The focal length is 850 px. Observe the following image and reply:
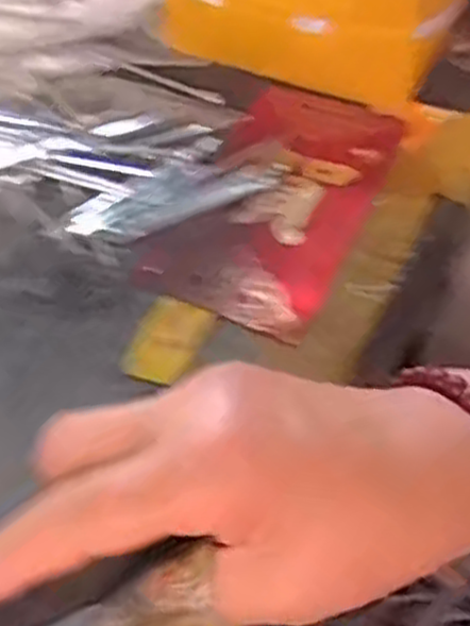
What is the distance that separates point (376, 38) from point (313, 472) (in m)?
0.279

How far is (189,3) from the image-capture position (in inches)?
18.81

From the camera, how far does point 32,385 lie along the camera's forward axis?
1.197 ft

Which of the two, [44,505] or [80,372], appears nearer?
[44,505]

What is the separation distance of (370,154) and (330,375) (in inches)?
5.58

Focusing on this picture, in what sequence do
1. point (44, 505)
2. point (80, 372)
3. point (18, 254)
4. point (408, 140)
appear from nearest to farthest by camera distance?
point (44, 505) < point (80, 372) < point (18, 254) < point (408, 140)

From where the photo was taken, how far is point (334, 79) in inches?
18.68

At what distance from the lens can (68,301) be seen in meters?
0.395

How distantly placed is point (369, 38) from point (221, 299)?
164 mm

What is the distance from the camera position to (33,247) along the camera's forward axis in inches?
16.11

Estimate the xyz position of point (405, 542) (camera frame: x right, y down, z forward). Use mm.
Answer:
(49, 66, 255)

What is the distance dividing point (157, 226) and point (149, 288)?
1.63 inches

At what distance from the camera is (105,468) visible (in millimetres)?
242

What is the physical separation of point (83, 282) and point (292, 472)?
0.192m

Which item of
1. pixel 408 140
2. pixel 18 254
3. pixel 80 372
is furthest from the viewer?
pixel 408 140

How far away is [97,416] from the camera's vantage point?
0.259m

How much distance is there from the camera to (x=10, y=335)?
381 mm

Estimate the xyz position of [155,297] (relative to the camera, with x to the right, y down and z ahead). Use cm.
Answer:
(-3.8, -0.8, 40.0)

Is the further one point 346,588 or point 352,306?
point 352,306

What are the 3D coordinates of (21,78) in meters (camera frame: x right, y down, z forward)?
(-0.129, -0.142, 0.498)

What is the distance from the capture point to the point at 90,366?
37.2cm

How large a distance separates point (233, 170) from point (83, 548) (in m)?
0.252

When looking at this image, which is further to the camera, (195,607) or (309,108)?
(309,108)
